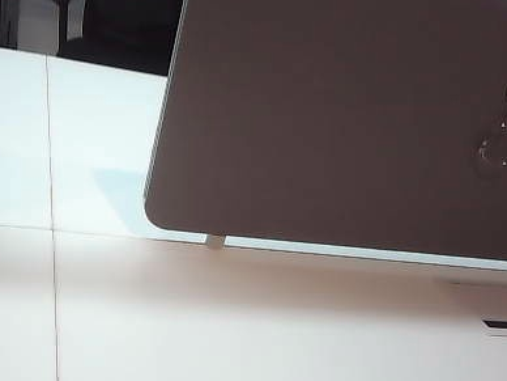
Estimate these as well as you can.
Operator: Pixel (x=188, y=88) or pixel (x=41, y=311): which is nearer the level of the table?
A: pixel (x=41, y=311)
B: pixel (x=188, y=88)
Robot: A: pixel (x=41, y=311)
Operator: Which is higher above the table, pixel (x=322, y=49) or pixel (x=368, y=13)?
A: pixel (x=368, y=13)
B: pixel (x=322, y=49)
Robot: A: pixel (x=368, y=13)
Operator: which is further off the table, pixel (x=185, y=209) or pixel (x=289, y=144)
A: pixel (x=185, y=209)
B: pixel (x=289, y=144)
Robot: B: pixel (x=289, y=144)
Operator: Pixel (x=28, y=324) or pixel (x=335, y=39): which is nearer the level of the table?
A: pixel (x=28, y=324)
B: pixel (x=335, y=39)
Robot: A: pixel (x=28, y=324)
